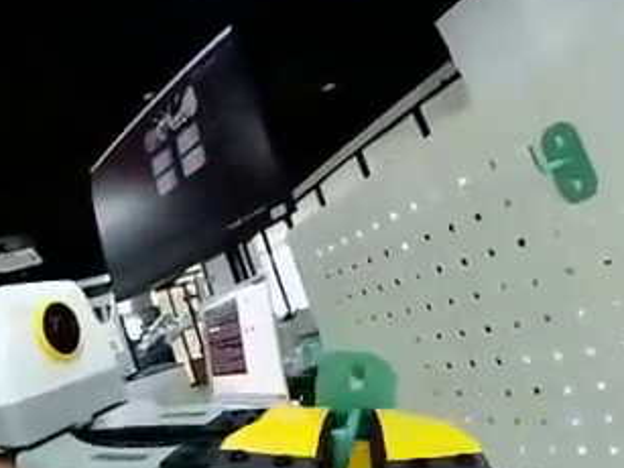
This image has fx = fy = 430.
estimated 3D distance, the green hook assembly at (356, 379) to the dark hanging screen at (179, 186)	72 centimetres
sensor-to-dark hanging screen at (179, 186) distance	79 centimetres
point (15, 269) camera distance	495 centimetres
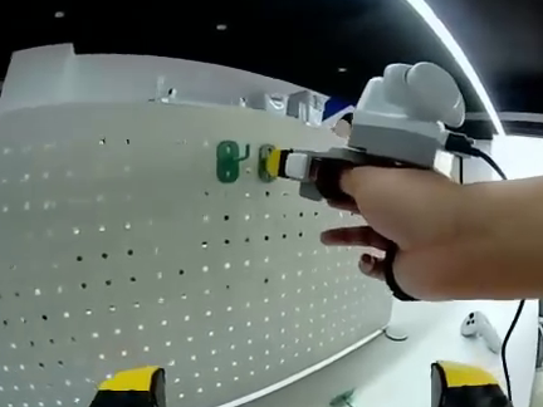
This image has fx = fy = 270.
estimated 3D distance, the green hook at (228, 161) to the white pegboard at (142, 278)	15 centimetres
sensor-to-point (404, 44) distance	247 centimetres
the green hook at (228, 161) camera distance	27 centimetres
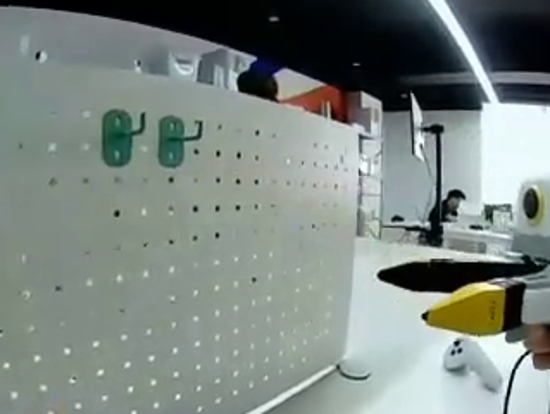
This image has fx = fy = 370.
estimated 3D distance, the white pegboard at (23, 294) to point (171, 207)	14 centimetres
sensor-to-point (316, 276) distance	47 centimetres
the white pegboard at (23, 294) camera distance	21 centimetres
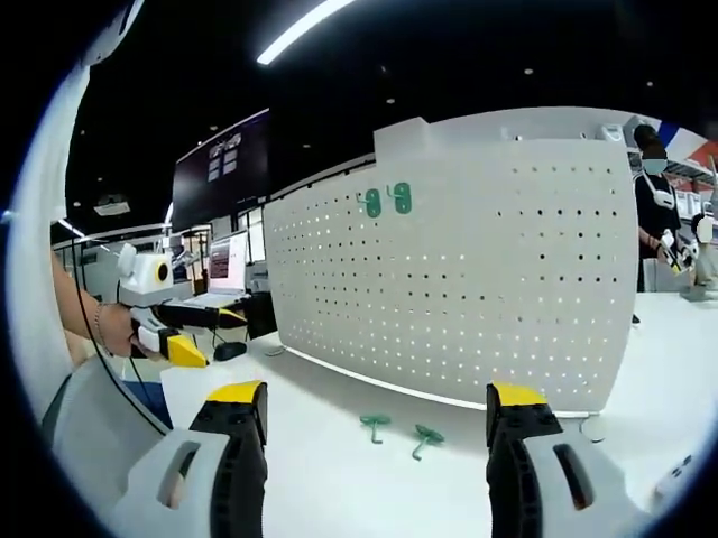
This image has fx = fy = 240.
estimated 3D distance, point (515, 296) to the white pegboard mounting plate at (471, 258)	7 centimetres
sensor-to-white pegboard mounting plate at (471, 258) distance	28 centimetres
point (515, 296) camera distance	25 centimetres
